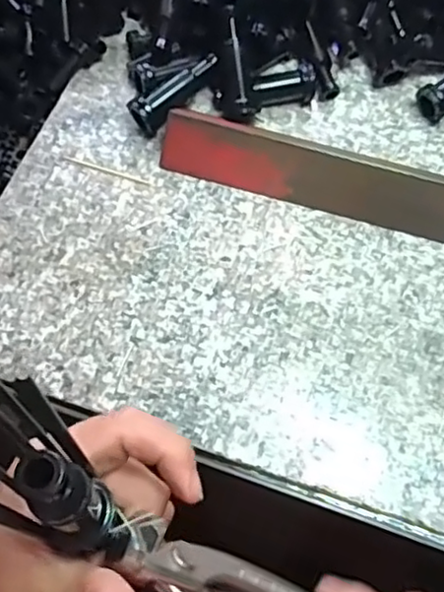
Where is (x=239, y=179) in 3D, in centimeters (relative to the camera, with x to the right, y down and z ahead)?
(1.2, -7.4, 41.7)

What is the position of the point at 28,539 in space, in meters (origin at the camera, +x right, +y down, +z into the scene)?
(-0.070, 0.088, 0.238)

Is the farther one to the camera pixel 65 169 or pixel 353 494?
pixel 65 169

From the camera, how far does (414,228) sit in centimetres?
40.6

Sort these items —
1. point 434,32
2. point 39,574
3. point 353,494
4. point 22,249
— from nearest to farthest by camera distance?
1. point 39,574
2. point 353,494
3. point 22,249
4. point 434,32

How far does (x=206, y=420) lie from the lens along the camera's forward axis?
0.354 metres

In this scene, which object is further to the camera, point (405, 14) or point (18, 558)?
point (405, 14)

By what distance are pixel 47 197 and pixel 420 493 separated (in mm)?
281

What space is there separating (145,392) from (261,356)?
6.8 cm

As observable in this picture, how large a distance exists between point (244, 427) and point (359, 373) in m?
0.072

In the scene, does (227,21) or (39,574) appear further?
(227,21)

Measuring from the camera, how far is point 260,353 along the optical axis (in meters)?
0.371

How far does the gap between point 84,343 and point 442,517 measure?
21.5 centimetres

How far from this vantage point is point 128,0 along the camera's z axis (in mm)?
474

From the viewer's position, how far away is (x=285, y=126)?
44.3 centimetres

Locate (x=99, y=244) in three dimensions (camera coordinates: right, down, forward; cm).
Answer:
(-7.4, -3.1, 40.0)

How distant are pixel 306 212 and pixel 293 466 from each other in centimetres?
15.9

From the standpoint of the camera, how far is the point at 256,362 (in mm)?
369

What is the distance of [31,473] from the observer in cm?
17.9

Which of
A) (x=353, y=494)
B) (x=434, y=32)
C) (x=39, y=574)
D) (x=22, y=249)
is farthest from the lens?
(x=434, y=32)

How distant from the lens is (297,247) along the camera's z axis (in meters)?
0.401

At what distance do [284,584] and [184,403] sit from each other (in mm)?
117

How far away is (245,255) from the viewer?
39.8 centimetres
